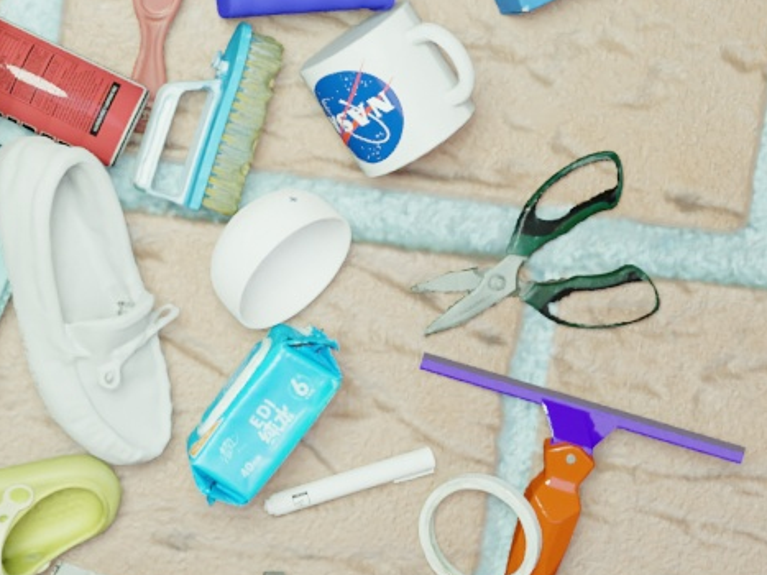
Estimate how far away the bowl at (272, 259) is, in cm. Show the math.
Opposite edges: (329, 203), (225, 308)
Real size ≈ 10.4 cm
Size in the image = √((329 - 225)² + (308 - 203)²) = 148 px
Focal length ≈ 1510 px
Distance = focal length · real size / size in the image = 1510 · 10.4 / 148 = 106.1 cm
